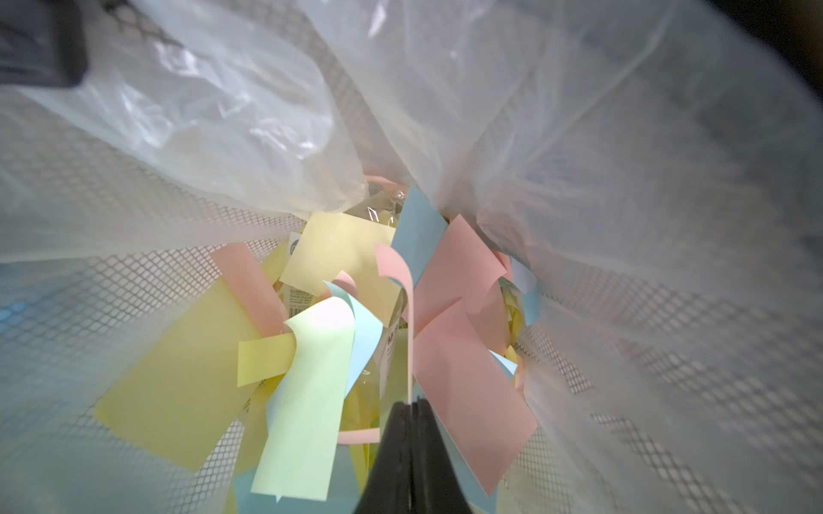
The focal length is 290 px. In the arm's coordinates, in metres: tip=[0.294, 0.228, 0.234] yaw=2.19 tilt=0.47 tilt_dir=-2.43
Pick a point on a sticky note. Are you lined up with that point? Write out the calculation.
Sticky note: at (338, 240)
Where the gripper would land: (414, 356)
Offset right in the image ≈ -0.048 m
Offset up in the image ≈ 0.057 m
Image right, in the arm's axes = (cos(yaw), sin(yaw)) = (cos(2.19), sin(2.19)) = (-0.580, 0.814)
Image up, in the arm's axes = (-sin(yaw), cos(yaw)) = (-0.814, -0.580)
Move = offset right × image right + offset up × image up = -0.048 × (-0.580, 0.814) + 0.057 × (-0.814, -0.580) = (-0.019, -0.072) m
Target = tip + move = (0.294, 0.228) + (-0.019, -0.072) = (0.275, 0.156) m
Length of the move = √((-0.019)² + (-0.072)²) = 0.074 m
Lined up (within 0.02 m)? 0.074 ≥ 0.02, so no
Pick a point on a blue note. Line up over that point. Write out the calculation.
Blue note: at (421, 225)
Where the gripper would land: (414, 356)
Offset right in the image ≈ 0.003 m
Offset up in the image ≈ 0.065 m
Image right, in the arm's axes = (cos(yaw), sin(yaw)) = (cos(2.19), sin(2.19)) = (-0.580, 0.814)
Image up, in the arm's axes = (-sin(yaw), cos(yaw)) = (-0.814, -0.580)
Move = offset right × image right + offset up × image up = 0.003 × (-0.580, 0.814) + 0.065 × (-0.814, -0.580) = (-0.055, -0.035) m
Target = tip + move = (0.294, 0.228) + (-0.055, -0.035) = (0.239, 0.193) m
Length of the move = √((-0.055)² + (-0.035)²) = 0.065 m
Already lined up (within 0.02 m)? 0.065 ≥ 0.02, so no
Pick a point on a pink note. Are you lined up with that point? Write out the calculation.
Pink note: at (487, 418)
Where the gripper would land: (414, 356)
Offset right in the image ≈ 0.039 m
Offset up in the image ≈ -0.030 m
Image right, in the arm's axes = (cos(yaw), sin(yaw)) = (cos(2.19), sin(2.19)) = (-0.580, 0.814)
Image up, in the arm's axes = (-sin(yaw), cos(yaw)) = (-0.814, -0.580)
Move = offset right × image right + offset up × image up = 0.039 × (-0.580, 0.814) + (-0.030) × (-0.814, -0.580) = (0.002, 0.049) m
Target = tip + move = (0.294, 0.228) + (0.002, 0.049) = (0.296, 0.277) m
Length of the move = √(0.002² + 0.049²) = 0.049 m
Lined up (within 0.02 m)? 0.049 ≥ 0.02, so no
